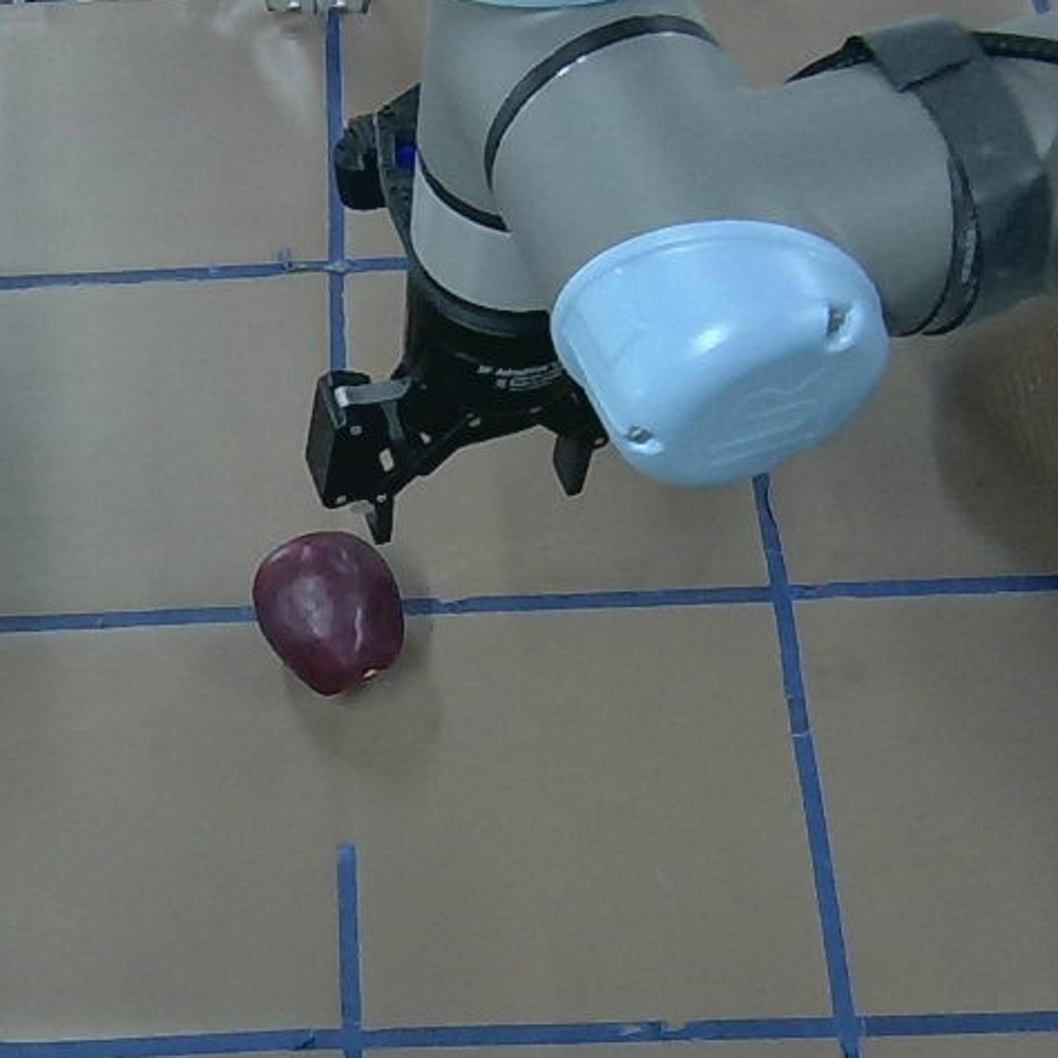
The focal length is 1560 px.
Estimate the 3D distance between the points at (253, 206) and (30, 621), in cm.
31.4
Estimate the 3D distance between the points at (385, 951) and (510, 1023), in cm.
7.2
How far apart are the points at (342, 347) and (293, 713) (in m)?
0.240
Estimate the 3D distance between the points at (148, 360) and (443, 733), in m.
0.301
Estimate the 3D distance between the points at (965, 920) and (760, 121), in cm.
52.6
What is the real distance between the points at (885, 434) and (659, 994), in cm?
35.9
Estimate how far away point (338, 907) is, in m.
0.813
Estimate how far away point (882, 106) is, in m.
0.405
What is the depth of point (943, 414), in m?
0.910
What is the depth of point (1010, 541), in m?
0.879
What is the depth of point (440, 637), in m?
0.871
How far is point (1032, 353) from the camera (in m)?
0.929
